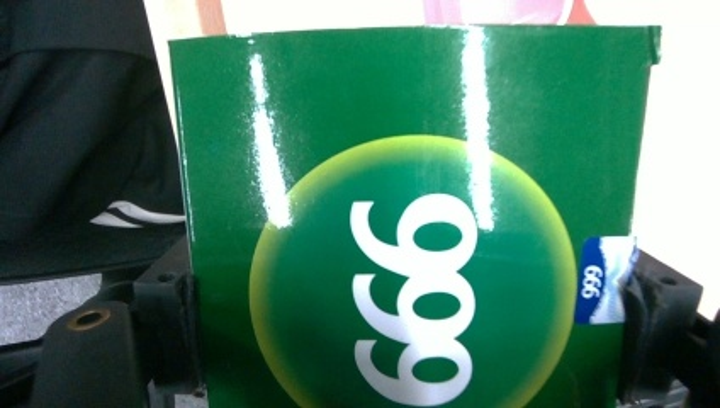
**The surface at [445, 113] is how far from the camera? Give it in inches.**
2.3 in

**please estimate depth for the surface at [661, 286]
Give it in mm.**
65 mm

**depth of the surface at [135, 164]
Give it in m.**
0.349 m

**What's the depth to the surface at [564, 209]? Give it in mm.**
63 mm

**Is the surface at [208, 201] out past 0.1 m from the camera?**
nope

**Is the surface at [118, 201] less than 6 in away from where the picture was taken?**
nope

